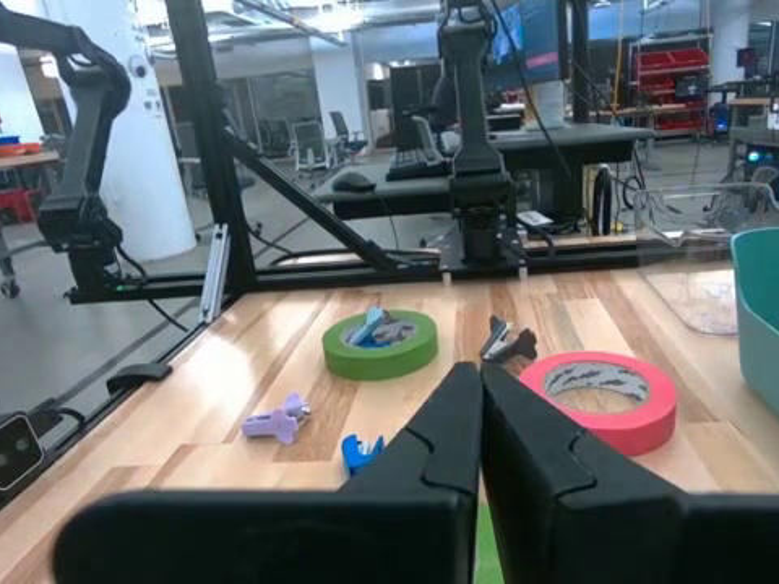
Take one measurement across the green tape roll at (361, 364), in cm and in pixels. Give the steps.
Physical size ~ 11.3 cm
Opposite edges: (324, 352), (437, 339)
Apparent size = sqrt((437 - 324)**2 + (352 - 339)**2) = 114 px
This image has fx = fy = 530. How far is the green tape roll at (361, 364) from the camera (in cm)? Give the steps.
Depth = focal length * physical size / apparent size = 530 * 11.3 / 114 = 52.5 cm
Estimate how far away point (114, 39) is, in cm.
347.3
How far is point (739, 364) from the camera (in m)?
0.47
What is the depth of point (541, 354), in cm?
52.1
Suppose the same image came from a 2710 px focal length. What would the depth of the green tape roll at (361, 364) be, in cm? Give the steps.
Depth = focal length * physical size / apparent size = 2710 * 11.3 / 114 = 268.6 cm
